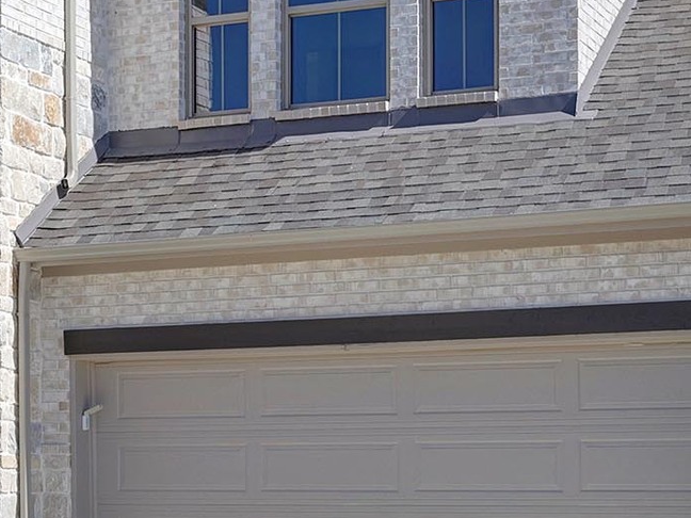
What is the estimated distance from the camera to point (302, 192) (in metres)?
14.3

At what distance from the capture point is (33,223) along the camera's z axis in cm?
1461

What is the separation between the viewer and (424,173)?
14182 mm

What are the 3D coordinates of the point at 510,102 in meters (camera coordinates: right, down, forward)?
(1.25, -1.20, 14.72)

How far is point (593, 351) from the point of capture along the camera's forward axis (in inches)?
526

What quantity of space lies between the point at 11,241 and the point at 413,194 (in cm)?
308

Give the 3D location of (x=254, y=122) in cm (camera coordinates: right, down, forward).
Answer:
(-74, -111, 1540)

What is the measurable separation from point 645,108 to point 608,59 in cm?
107

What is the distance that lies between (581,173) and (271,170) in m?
2.58

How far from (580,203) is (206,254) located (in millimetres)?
2821

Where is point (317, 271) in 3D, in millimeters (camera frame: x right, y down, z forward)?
(-209, 88, 13964)

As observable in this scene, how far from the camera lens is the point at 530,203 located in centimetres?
1330

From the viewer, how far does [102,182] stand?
50.0 feet

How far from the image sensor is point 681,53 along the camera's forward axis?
15.0m

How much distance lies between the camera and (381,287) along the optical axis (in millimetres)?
13781

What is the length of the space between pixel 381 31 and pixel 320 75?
61 cm

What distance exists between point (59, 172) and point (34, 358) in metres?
1.58

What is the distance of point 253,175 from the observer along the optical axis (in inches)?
583
